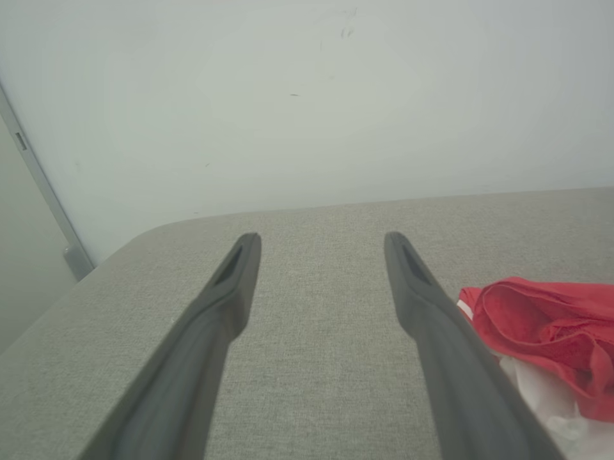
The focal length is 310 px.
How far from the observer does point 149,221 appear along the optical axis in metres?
0.793

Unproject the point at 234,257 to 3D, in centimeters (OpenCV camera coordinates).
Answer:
(-2.1, 0.8, 9.4)

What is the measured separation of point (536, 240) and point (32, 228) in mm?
971

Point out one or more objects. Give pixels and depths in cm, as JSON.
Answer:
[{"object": "garment", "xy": [597, 345], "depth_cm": 15.1}]

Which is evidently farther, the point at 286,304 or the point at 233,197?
the point at 233,197

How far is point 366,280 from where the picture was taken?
0.316 meters

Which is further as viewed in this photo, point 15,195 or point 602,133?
point 15,195

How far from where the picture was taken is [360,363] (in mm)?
239

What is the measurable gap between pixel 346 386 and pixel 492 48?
589 millimetres

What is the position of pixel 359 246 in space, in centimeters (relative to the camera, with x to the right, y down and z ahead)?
(6.4, 2.0, 37.4)

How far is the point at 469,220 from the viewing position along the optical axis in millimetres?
387

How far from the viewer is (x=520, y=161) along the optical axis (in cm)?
58.4

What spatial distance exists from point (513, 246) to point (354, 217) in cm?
20.7

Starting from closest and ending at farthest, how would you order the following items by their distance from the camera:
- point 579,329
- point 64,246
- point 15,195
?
point 579,329 < point 15,195 < point 64,246

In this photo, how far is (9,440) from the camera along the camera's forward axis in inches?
9.50

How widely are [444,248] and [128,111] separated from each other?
26.26 inches

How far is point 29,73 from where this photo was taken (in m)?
0.645

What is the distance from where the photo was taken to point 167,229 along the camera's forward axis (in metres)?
0.544
